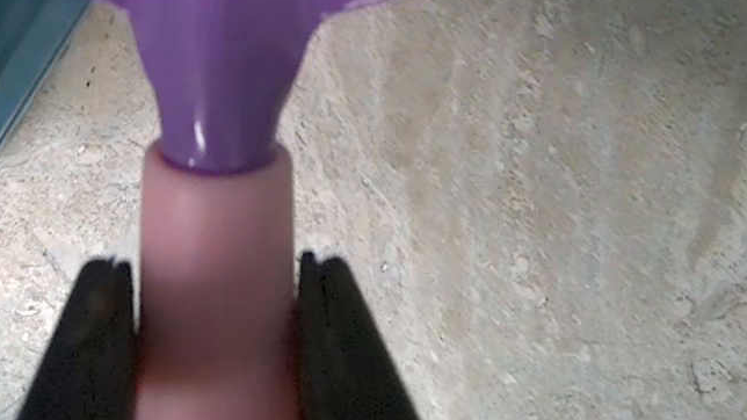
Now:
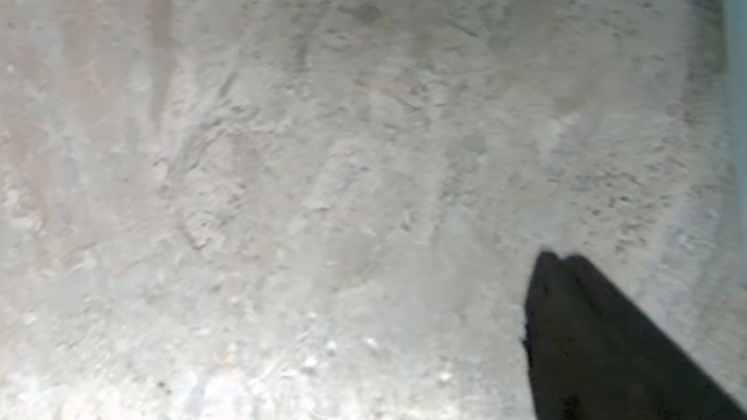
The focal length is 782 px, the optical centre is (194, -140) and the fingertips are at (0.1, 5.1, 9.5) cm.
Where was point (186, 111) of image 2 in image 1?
[725, 266]
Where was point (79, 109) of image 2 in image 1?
[615, 217]
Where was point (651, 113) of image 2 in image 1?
out of view
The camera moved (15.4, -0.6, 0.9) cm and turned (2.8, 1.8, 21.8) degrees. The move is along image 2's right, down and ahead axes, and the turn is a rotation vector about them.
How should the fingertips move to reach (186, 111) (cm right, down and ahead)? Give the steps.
Same point in image 1: (725, 266)
Lens distortion: small
With the camera's turn undone = (725, 266) rotated by (-2.8, -1.8, -21.8) degrees = (819, 81)
Parallax in x = 819 − 186 = 633 px
Pixels from centre = 819 − 194 = 625 px
Depth = (focal length × move right − pixels from centre × move ahead) / parallax = (782 × 15.4 − 625 × 0.9) / 633 = (12042.8 − 562.5) / 633 = 11480.3 / 633 = 18.1 cm
Right of the camera ≈ -0.2 cm
Down from the camera ≈ 5.4 cm
Offset = (right, down, depth) − fingertips = (-0.2, 5.4, 18.1) − (0.1, 5.1, 9.5) = (-0.3, 0.3, 8.6) cm
If I closed now, would that point be between the fingertips? no
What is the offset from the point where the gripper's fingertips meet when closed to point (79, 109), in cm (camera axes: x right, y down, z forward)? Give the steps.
Same point in image 1: (615, 217)
Lens distortion: small
With the camera's turn undone = (615, 217) rotated by (-2.8, -1.8, -21.8) degrees = (700, 77)
Parallax in x = 700 − 79 = 621 px
Pixels from centre = 700 − 194 = 506 px
Depth = (focal length × move right − pixels from centre × move ahead) / parallax = (782 × 15.4 − 506 × 0.9) / 621 = (12042.8 − 455.4) / 621 = 11587.4 / 621 = 18.7 cm
Right of the camera ≈ -2.7 cm
Down from the camera ≈ 5.6 cm
Offset = (right, down, depth) − fingertips = (-2.7, 5.6, 18.7) − (0.1, 5.1, 9.5) = (-2.8, 0.5, 9.2) cm
If I closed now, would that point be between the fingertips? no
